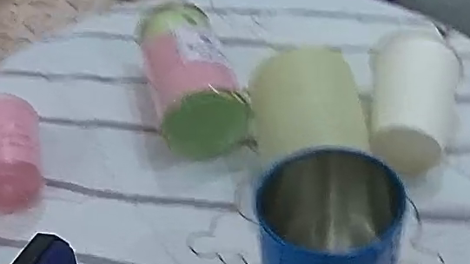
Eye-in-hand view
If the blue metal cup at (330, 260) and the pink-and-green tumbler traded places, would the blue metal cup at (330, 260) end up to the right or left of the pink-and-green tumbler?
left

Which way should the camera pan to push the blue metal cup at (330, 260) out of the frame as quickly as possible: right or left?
left

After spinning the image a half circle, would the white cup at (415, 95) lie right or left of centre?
left

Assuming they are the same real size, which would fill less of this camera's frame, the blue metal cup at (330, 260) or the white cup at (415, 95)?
the white cup

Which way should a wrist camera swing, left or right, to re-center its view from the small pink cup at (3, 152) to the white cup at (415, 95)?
right

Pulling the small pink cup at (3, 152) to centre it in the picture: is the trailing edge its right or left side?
left

